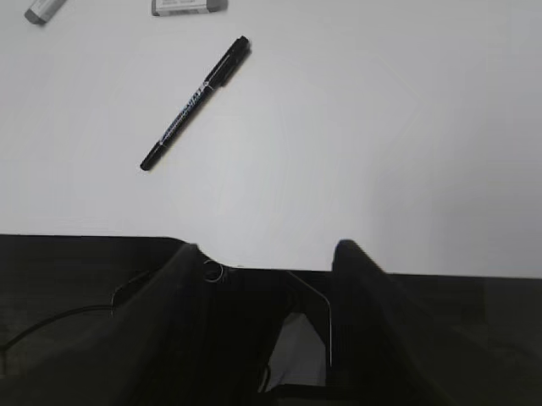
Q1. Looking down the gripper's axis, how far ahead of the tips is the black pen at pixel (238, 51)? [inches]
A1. About 10.0 inches along the axis.

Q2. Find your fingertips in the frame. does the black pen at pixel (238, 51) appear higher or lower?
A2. In the frame, the black pen at pixel (238, 51) appears higher than the fingertips.

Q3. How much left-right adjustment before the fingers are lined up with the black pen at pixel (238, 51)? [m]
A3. That's 0.019 metres left.

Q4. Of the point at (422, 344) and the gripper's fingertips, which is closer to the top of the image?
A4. The gripper's fingertips are closer to the top edge than the point at (422, 344).

